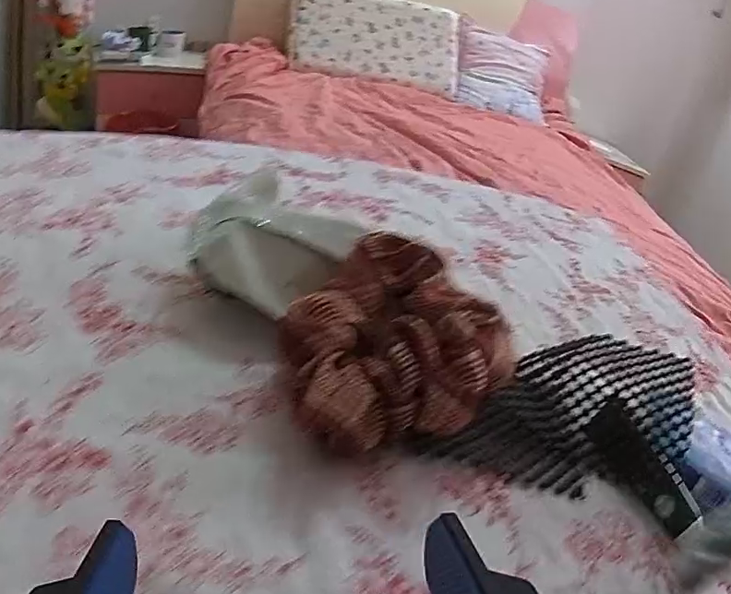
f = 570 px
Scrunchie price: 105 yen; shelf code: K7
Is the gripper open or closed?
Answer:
The gripper is open.
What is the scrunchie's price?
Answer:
105 yen
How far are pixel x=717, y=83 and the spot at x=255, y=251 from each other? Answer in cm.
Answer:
347.4
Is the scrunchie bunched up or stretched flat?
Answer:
The scrunchie is bunched up.
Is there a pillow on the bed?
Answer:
Yes, there is.
